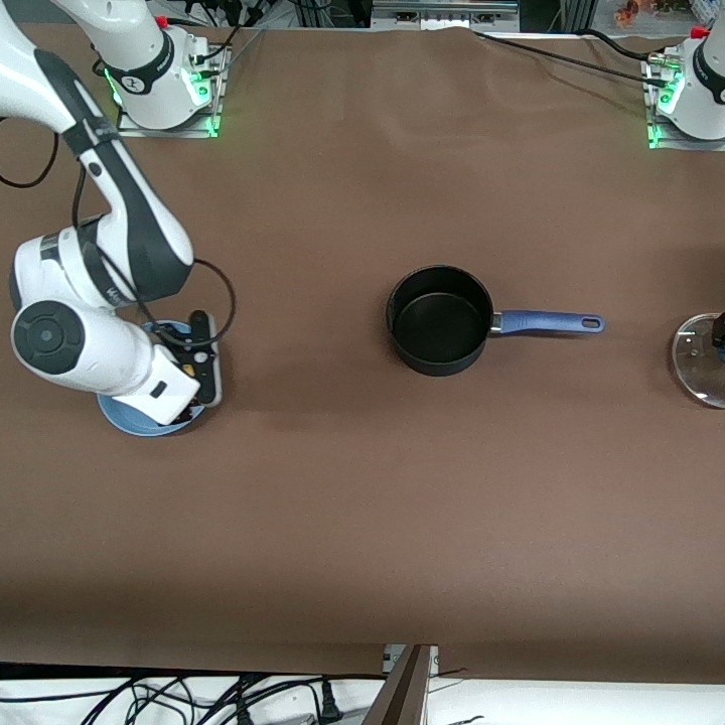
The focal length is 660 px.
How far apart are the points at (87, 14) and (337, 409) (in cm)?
72.7
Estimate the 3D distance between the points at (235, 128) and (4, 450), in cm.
70.2
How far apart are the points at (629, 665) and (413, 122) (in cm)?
100.2
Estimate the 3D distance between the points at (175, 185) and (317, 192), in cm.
26.4
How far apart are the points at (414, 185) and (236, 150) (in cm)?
34.9
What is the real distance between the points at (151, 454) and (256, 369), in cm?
21.4
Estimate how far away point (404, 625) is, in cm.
97.5
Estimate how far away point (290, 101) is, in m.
1.280
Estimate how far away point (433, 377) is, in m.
1.101
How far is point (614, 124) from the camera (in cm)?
126.3
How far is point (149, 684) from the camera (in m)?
0.962
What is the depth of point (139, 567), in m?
1.003
